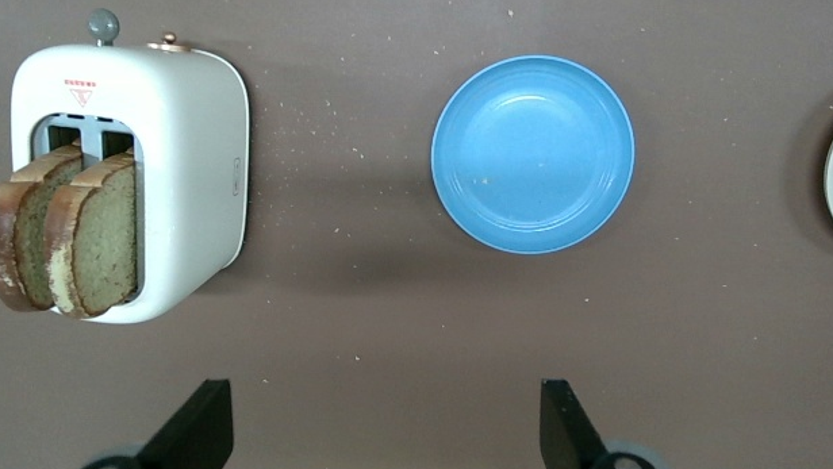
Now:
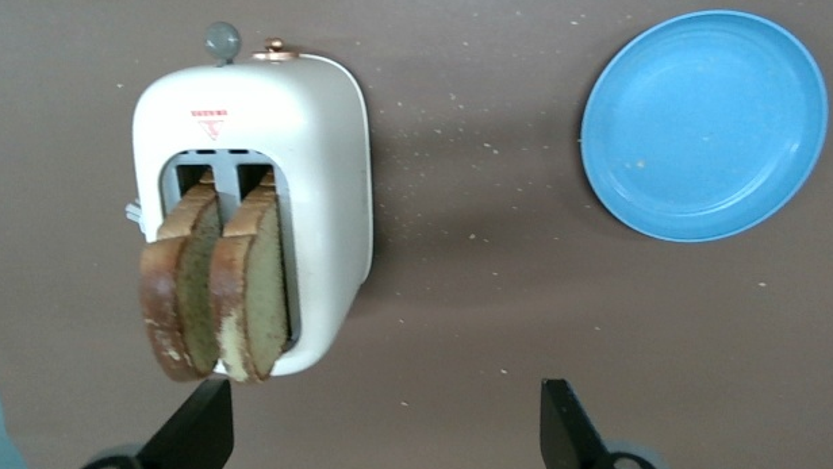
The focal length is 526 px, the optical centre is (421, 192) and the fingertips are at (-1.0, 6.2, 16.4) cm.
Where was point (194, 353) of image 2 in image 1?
[30, 284]
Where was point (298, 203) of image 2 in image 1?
[151, 170]
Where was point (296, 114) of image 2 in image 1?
[157, 93]
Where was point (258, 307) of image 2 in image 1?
[95, 250]
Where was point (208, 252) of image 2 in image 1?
[52, 196]
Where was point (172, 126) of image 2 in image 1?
[46, 90]
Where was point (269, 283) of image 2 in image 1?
[114, 235]
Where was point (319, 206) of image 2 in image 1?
[172, 175]
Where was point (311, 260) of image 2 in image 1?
[159, 221]
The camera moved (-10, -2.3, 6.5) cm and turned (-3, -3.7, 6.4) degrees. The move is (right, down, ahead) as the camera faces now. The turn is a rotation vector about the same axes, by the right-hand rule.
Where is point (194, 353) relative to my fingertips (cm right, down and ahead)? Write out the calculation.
Match in image 1: (30, 284)
Lens distortion: small
Corrected for the turn = (30, 284) rotated by (3, 3.7, -6.4) degrees = (94, 291)
Shift in x = 94 - 194 = -100 px
Pixels from centre = 94 - 421 = -327 px
Depth = (focal length · move right - pixels from centre · move ahead) / shift = (526 · (-10) - (-327) · 6.5) / (-100) = (-5260 - (-2125.5)) / (-100) = -3134.5 / (-100) = 31.3 cm
Right of the camera ≈ -13.6 cm
Down from the camera ≈ 9.7 cm
Offset = (right, down, depth) - fingertips = (-13.6, 9.7, 31.3) - (-1.0, 6.2, 16.4) = (-12.6, 3.5, 14.9) cm
Would closing now pinch that exact spot? no
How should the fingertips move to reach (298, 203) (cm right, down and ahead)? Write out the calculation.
Match in image 1: (151, 170)
Lens distortion: small
Corrected for the turn = (151, 170) rotated by (3, 3.7, -6.4) degrees = (190, 171)
Shift in x = 190 - 298 = -108 px
Pixels from centre = 190 - 421 = -231 px
Depth = (focal length · move right - pixels from centre · move ahead) / shift = (526 · (-10) - (-231) · 6.5) / (-108) = (-5260 - (-1501.5)) / (-108) = -3758.5 / (-108) = 34.8 cm
Right of the camera = (x - centre x) · depth / focal length = (298 - 421) · 34.8 / 526 = -8.1 cm
Down from the camera = (y - centre y) · depth / focal length = (203 - 192) · 34.8 / 526 = 0.7 cm
Offset = (right, down, depth) - fingertips = (-8.1, 0.7, 34.8) - (-1.0, 6.2, 16.4) = (-7.1, -5.5, 18.4) cm
Would closing now pinch that exact spot? no
